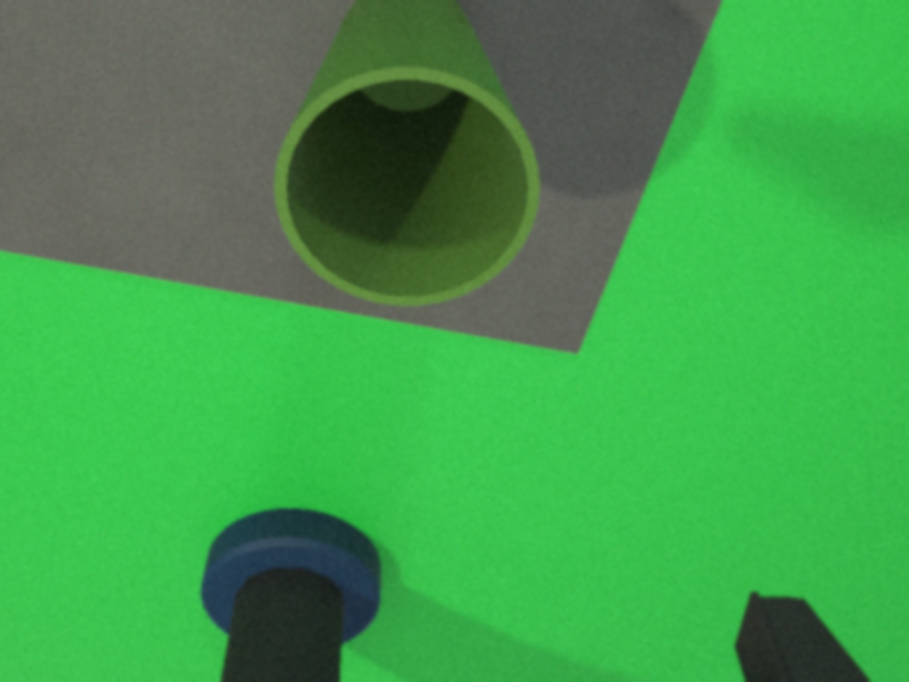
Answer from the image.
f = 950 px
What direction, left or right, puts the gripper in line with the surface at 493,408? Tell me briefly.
Right!
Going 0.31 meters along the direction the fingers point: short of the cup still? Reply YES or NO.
NO.
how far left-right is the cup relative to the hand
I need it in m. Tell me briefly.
About 0.002 meters to the right, I think.
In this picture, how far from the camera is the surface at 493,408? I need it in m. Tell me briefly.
About 0.434 meters.
